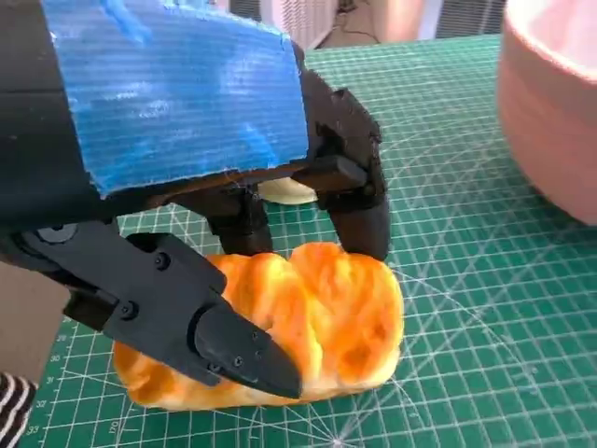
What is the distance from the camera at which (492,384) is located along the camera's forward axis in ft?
0.499

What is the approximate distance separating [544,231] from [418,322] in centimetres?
9.9

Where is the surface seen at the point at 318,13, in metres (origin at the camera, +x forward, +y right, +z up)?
(1.813, 0.105, 1.062)

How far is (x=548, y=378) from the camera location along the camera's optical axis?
0.153m

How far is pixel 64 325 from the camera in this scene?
17.6 centimetres

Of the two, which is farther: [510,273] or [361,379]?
[510,273]

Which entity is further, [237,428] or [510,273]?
[510,273]

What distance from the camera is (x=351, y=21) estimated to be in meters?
2.155

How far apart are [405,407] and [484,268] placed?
0.281ft

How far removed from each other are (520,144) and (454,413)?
0.462 feet

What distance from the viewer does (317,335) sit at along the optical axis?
5.03 inches

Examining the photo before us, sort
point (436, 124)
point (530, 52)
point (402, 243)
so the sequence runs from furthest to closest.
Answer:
point (436, 124)
point (402, 243)
point (530, 52)

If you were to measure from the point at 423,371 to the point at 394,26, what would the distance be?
227.7cm

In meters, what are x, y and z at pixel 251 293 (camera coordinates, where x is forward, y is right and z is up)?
(0.125, -0.016, -0.023)

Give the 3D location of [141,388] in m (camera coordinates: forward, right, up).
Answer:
(0.113, -0.049, -0.051)

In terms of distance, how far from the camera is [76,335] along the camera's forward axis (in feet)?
0.565

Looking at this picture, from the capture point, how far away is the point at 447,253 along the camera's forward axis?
19.7cm

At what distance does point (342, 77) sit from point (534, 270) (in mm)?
224

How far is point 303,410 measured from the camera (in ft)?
0.485

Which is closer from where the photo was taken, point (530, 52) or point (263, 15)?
point (530, 52)

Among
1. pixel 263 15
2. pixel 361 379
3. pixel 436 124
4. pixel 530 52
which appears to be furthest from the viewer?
pixel 263 15

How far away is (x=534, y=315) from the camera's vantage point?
17.2cm

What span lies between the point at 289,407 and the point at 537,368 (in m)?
0.108
